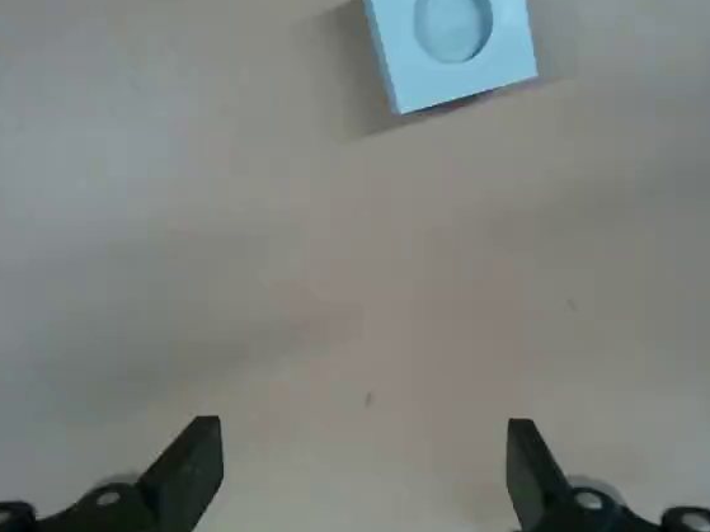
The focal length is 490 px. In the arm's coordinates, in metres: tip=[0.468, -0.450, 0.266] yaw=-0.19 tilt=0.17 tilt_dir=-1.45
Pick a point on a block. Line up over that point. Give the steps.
Block: pixel (448, 18)
Spot straight below the gripper: (371, 234)
Gap right in the picture ≈ 0.052 m
Gap up in the picture ≈ 0.154 m
Picture right, in the arm's axes = (cos(yaw), sin(yaw)) = (cos(-0.19), sin(-0.19)) = (0.982, -0.189)
Picture up, in the arm's axes = (-sin(yaw), cos(yaw)) = (0.189, 0.982)
Move = gap right * picture right + gap up * picture up = 0.052 * (0.982, -0.189) + 0.154 * (0.189, 0.982) = (0.080, 0.141) m
Target = tip + move = (0.468, -0.450) + (0.080, 0.141) = (0.548, -0.309) m
Length of the move = sqrt(0.080^2 + 0.141^2) = 0.162 m
Lined up already (within 0.02 m)? 0.162 >= 0.02, so no
